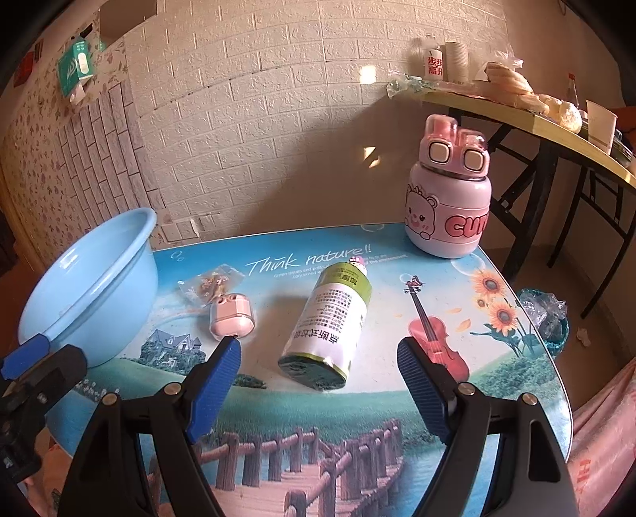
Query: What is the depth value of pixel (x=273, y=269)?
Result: 285 millimeters
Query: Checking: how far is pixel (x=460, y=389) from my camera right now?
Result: 69 millimeters
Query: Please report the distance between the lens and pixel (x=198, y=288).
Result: 254 millimeters
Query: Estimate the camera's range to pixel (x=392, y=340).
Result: 195 millimeters
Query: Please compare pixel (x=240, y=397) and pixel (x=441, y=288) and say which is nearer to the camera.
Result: Pixel (x=240, y=397)
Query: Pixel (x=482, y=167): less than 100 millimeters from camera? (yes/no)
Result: No
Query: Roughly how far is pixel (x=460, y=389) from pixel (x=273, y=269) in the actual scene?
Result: 245 millimeters
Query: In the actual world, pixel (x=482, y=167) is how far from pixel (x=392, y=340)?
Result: 186 millimeters
